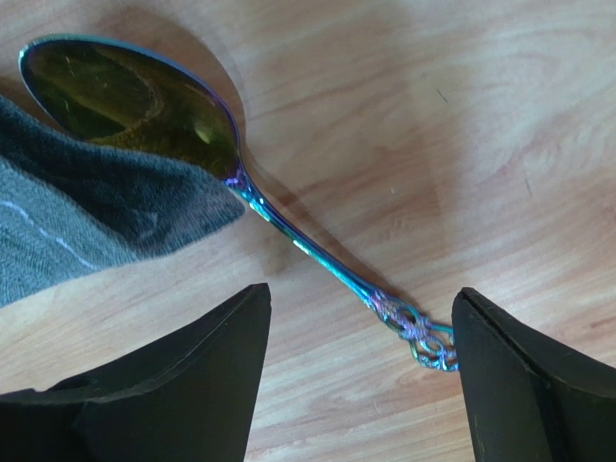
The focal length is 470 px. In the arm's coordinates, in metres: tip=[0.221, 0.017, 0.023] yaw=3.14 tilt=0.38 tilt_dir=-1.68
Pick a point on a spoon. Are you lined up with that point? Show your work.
Spoon: at (317, 253)
Where the gripper would land: (358, 278)
Error right in the picture ≈ -0.013 m
Error up in the picture ≈ 0.011 m
Picture right, in the arm's axes = (cos(yaw), sin(yaw)) = (cos(3.14), sin(3.14)) = (-1.000, 0.002)
Picture up, in the arm's axes = (-sin(yaw), cos(yaw)) = (-0.002, -1.000)
Move = error right × picture right + error up × picture up = -0.013 × (-1.000, 0.002) + 0.011 × (-0.002, -1.000) = (0.013, -0.011) m
Goal = tip + move = (0.221, 0.017) + (0.013, -0.011) = (0.234, 0.006) m
Distance to move = √(0.013² + (-0.011)²) = 0.017 m
Lined up (within 0.02 m)? 0.017 < 0.02, so yes
